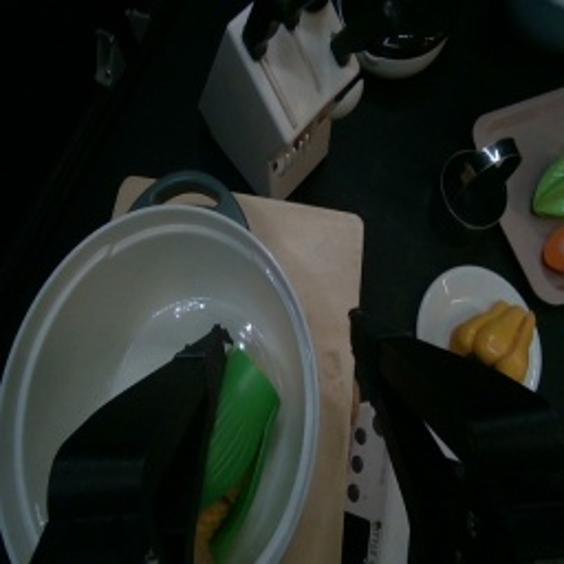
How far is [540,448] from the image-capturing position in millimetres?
73

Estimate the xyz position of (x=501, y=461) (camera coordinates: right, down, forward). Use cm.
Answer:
(4.6, 2.8, 7.2)

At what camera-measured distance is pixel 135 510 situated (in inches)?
2.68

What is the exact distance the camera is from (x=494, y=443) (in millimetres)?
72

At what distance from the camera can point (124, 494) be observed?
68 mm

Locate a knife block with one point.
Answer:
(276, 100)

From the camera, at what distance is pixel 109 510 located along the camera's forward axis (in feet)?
0.223

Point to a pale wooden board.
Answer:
[331, 254]

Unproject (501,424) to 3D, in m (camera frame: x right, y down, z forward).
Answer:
(0.047, 0.022, 0.073)

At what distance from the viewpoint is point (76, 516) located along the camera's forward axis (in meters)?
0.068

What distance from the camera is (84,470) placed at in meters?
0.069

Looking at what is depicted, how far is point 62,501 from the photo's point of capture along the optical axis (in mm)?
67

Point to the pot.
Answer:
(133, 333)
